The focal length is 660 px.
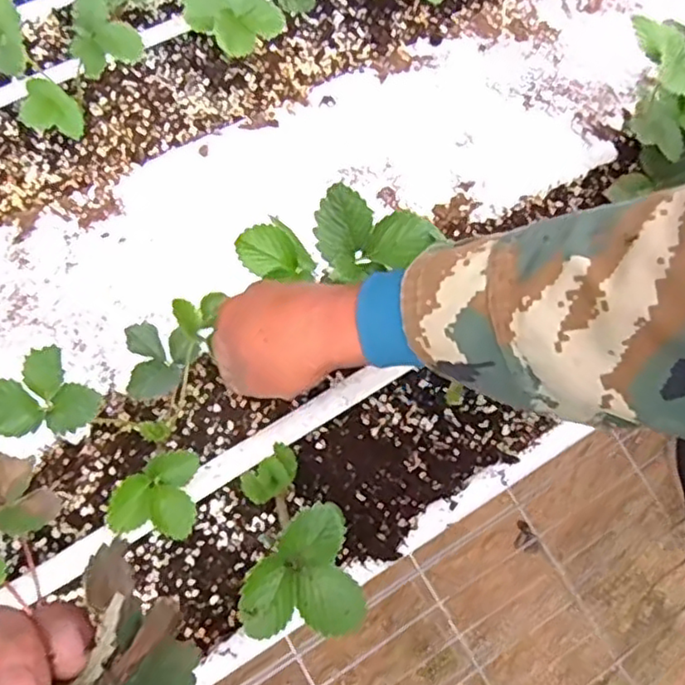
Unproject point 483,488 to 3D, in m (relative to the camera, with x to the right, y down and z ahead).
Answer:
(0.103, 0.106, 0.480)

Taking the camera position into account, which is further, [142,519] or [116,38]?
[116,38]

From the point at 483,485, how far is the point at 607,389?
0.184 m

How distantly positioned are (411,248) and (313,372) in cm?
10.4

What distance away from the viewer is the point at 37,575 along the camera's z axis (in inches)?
17.62

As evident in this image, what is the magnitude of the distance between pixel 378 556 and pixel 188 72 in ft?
1.701

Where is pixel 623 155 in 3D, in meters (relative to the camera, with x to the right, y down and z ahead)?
(0.278, -0.185, 0.653)

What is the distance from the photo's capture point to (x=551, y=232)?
1.086ft

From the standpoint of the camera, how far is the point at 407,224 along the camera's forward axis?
42.2cm

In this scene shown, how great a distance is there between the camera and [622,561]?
668 millimetres

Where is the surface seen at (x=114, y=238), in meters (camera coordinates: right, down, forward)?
(-0.215, -0.098, 0.619)

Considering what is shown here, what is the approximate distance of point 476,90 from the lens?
0.701 meters

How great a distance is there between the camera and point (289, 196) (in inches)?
25.37

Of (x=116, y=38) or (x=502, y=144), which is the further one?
(x=502, y=144)

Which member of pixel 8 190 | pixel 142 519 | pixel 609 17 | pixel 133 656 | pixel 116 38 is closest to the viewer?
pixel 133 656

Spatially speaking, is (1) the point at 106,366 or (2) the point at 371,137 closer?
(1) the point at 106,366

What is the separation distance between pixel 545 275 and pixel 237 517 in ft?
0.941

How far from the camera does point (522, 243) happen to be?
340 mm

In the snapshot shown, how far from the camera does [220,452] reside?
505 millimetres

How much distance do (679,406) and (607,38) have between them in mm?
576

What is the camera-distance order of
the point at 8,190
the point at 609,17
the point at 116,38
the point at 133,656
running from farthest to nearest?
the point at 609,17
the point at 8,190
the point at 116,38
the point at 133,656

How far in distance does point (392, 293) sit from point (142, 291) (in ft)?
0.978

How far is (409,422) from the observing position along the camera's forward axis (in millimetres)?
508
